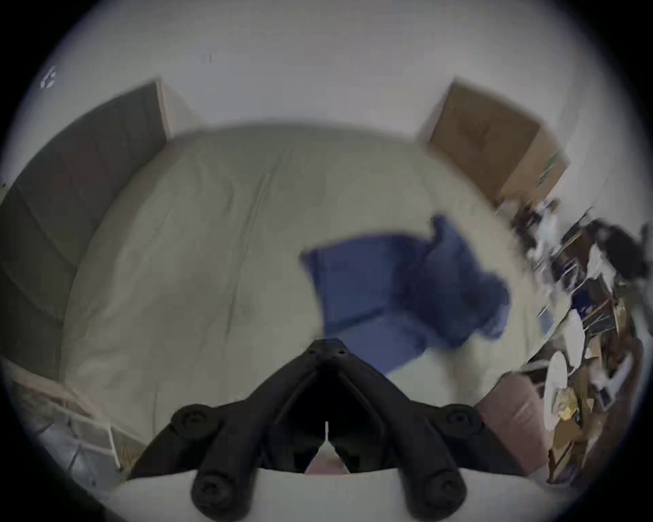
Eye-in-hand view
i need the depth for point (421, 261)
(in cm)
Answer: Looks like 34.9cm.
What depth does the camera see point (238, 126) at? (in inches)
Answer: About 26.9in.
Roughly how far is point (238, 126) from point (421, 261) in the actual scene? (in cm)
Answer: Somewhere around 91.6cm.
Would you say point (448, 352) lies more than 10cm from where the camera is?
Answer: yes
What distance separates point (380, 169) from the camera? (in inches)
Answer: It's 21.5in away.
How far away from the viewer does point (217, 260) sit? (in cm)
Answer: 30.0cm.
